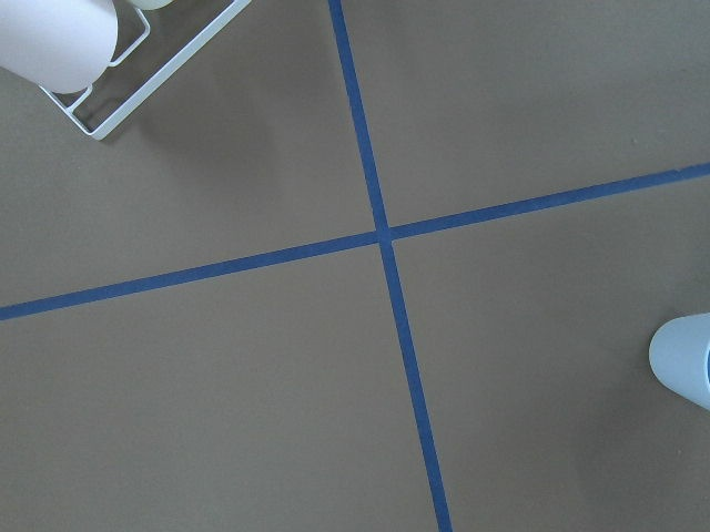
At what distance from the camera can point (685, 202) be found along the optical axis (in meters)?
0.398

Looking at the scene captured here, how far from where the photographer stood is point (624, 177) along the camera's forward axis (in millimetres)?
399

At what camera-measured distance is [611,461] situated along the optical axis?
38.9 cm

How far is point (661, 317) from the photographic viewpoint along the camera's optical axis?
0.394m

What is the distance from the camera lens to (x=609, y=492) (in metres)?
0.388

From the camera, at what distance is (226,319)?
0.397 metres

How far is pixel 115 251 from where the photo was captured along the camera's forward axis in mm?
401

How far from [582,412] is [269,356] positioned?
0.795 ft

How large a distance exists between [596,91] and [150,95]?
13.77 inches

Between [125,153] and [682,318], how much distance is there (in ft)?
1.449

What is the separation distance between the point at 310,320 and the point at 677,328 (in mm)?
268

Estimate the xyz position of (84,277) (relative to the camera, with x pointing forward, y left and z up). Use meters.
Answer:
(0.400, 0.210, -0.007)

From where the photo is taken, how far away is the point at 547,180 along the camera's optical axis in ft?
1.311

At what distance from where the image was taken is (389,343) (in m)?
0.395

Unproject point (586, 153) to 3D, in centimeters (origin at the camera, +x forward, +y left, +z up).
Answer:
(40.0, -17.9, 9.0)

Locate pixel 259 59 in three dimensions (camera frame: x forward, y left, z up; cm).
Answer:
(40.7, 7.6, 16.6)

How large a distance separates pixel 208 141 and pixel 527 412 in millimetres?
323

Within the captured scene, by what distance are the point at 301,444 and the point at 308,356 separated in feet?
0.221
